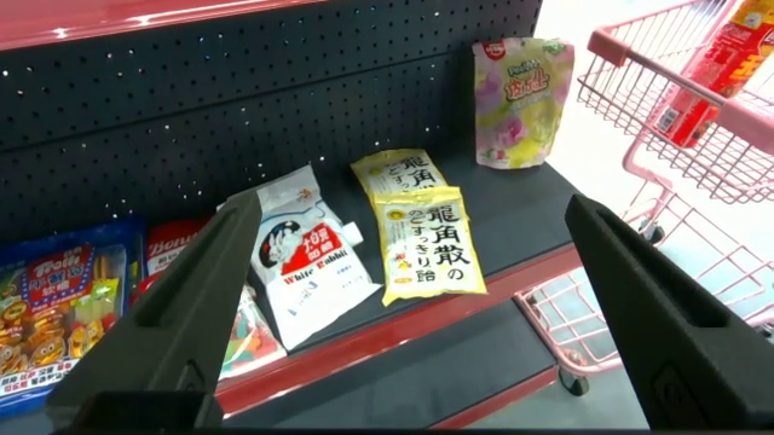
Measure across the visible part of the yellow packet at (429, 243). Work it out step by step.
Actual span ~ 12.2 cm
Edge pixels: (381, 249), (470, 239)
Apparent span = sqrt((470 - 381)**2 + (249 - 239)**2) = 90 px
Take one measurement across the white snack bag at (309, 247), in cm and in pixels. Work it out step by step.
Actual span ~ 12.3 cm
Edge pixels: (259, 276), (344, 229)
Apparent span = sqrt((344 - 259)**2 + (276 - 229)**2) = 97 px
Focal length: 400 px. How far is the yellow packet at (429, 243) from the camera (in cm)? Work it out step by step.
Distance from the camera = focal length * actual span / apparent span = 400 * 12.2 / 90 = 54.2 cm
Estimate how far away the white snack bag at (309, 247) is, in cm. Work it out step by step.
Distance from the camera = focal length * actual span / apparent span = 400 * 12.3 / 97 = 50.7 cm
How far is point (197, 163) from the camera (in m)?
0.565
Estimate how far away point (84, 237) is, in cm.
53.4
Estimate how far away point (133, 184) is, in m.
0.547
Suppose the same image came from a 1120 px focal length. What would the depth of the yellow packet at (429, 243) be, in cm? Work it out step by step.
Distance from the camera = focal length * actual span / apparent span = 1120 * 12.2 / 90 = 151.8 cm
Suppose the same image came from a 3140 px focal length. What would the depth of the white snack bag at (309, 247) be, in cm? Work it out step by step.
Distance from the camera = focal length * actual span / apparent span = 3140 * 12.3 / 97 = 398.2 cm
